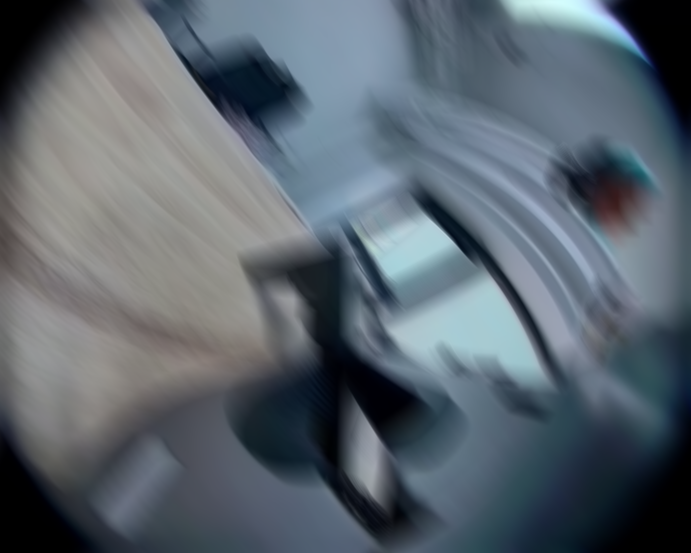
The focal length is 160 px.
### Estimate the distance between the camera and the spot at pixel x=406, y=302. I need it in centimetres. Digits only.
111.6

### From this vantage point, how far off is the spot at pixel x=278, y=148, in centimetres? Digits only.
137.1

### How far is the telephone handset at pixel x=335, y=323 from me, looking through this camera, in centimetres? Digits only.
10.1

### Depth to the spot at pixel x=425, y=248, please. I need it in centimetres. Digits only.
142.2

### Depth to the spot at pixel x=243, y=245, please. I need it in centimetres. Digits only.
15.9

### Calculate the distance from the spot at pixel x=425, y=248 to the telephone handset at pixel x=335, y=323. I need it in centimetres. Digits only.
154.9

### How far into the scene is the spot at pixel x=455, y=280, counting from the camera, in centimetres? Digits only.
107.5

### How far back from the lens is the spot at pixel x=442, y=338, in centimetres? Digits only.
101.8

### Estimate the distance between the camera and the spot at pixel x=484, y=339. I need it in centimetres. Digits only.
90.1

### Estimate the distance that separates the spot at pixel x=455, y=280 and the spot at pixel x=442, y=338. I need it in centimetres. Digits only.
43.5

